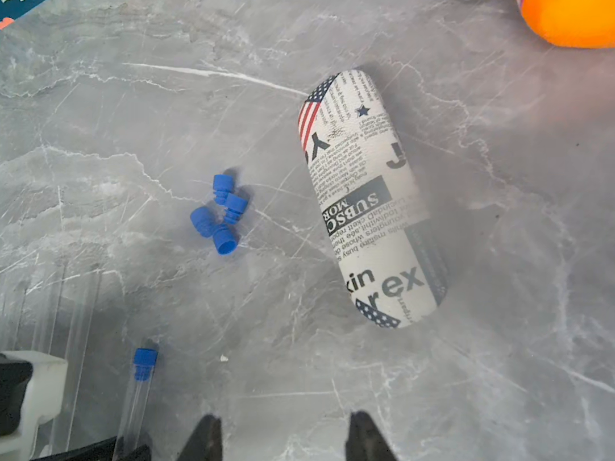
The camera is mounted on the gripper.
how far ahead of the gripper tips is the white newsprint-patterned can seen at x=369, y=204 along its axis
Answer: The white newsprint-patterned can seen at x=369, y=204: 13.4 cm.
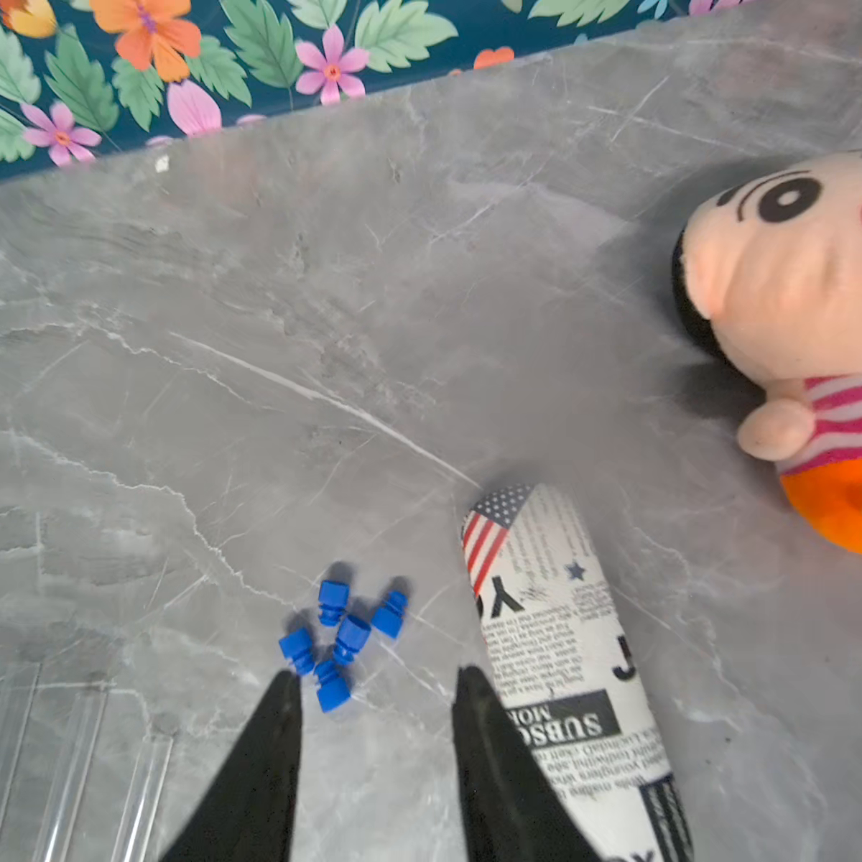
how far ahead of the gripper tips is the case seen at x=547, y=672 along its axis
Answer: The case seen at x=547, y=672: 7.7 cm.
